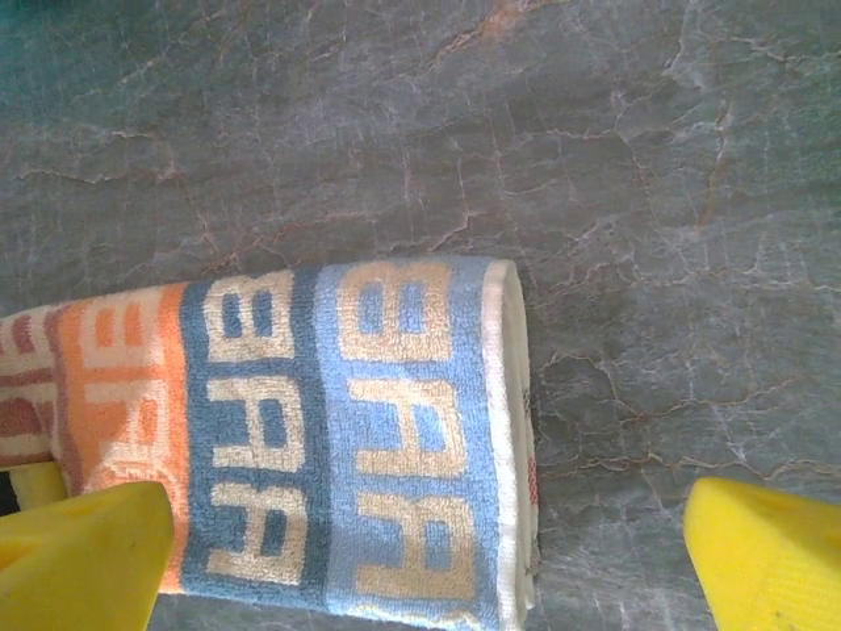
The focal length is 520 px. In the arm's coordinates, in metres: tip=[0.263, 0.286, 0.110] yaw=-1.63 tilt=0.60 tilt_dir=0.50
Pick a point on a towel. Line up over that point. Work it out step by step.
Towel: pixel (329, 421)
Spot straight below the gripper: (492, 445)
Error right in the picture ≈ -0.051 m
Error up in the picture ≈ 0.004 m
Picture right, in the arm's axes = (cos(yaw), sin(yaw)) = (cos(-1.63), sin(-1.63)) = (-0.059, -0.998)
Picture up, in the arm's axes = (-sin(yaw), cos(yaw)) = (0.998, -0.059)
Move = error right * picture right + error up * picture up = -0.051 * (-0.059, -0.998) + 0.004 * (0.998, -0.059) = (0.007, 0.051) m
Goal = tip + move = (0.263, 0.286) + (0.007, 0.051) = (0.270, 0.337) m
Distance to move = sqrt(0.007^2 + 0.051^2) = 0.051 m
Already lined up (within 0.02 m)? 0.051 >= 0.02, so no
